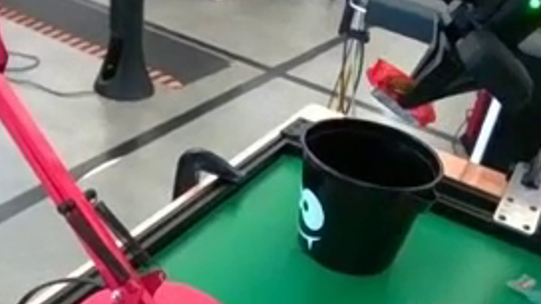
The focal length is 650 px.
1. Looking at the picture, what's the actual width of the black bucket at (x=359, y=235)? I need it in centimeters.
12.6
